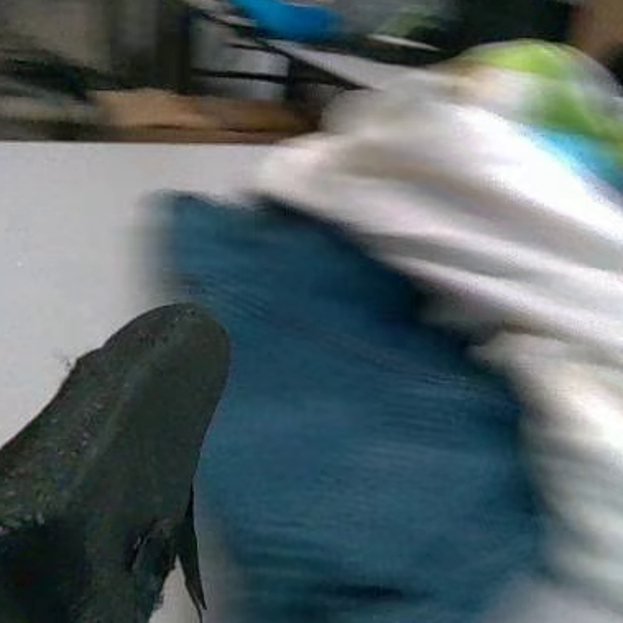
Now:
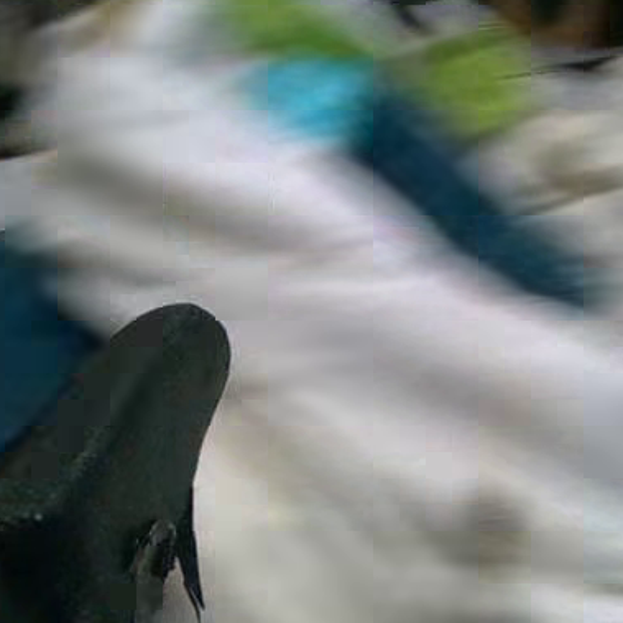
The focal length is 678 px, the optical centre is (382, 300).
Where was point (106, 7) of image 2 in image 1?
[457, 71]
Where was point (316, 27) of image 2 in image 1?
[564, 104]
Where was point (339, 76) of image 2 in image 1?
[584, 147]
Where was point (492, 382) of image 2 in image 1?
out of view
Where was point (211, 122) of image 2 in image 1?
[559, 174]
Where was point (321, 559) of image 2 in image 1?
out of view
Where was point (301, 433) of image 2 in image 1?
out of view
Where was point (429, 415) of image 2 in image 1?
out of view
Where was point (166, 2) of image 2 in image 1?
[504, 75]
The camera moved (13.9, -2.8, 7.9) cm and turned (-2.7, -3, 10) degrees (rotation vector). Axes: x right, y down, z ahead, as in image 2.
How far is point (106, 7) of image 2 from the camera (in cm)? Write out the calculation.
Same point in image 1: (457, 71)
Lens distortion: small
With the camera's turn undone = (457, 71) rotated by (2.7, 3, -10) degrees = (450, 21)
Parallax in x = 450 − 106 = 344 px
Pixels from centre = 450 − 382 = 68 px
Depth = (focal length × move right − pixels from centre × move ahead) / parallax = (678 × 13.9 − 68 × 7.9) / 344 = (9424.2 − 537.2) / 344 = 8887 / 344 = 25.8 cm
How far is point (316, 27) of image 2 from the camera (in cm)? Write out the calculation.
Same point in image 1: (564, 104)
Lens distortion: small
With the camera's turn undone = (564, 104) rotated by (2.7, 3, -10) degrees = (565, 33)
Parallax in x = 565 − 316 = 249 px
Pixels from centre = 565 − 382 = 183 px
Depth = (focal length × move right − pixels from centre × move ahead) / parallax = (678 × 13.9 − 183 × 7.9) / 249 = (9424.2 − 1445.7) / 249 = 7978.5 / 249 = 32.0 cm
